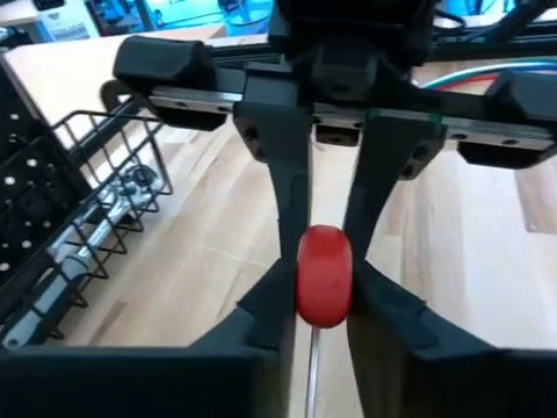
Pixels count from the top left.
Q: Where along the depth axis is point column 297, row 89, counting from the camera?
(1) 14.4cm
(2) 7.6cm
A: 1
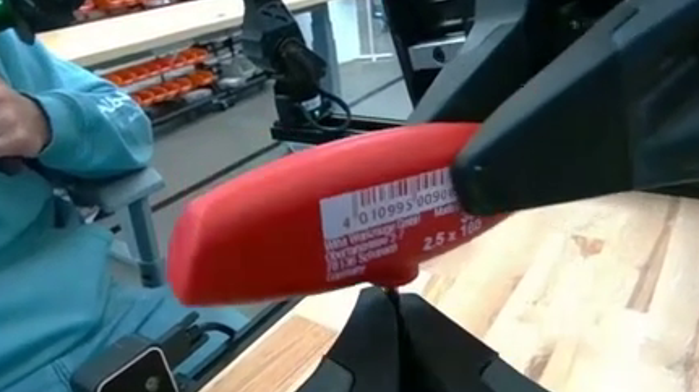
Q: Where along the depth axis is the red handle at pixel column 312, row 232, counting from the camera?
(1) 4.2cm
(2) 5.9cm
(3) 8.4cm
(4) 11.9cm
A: 3
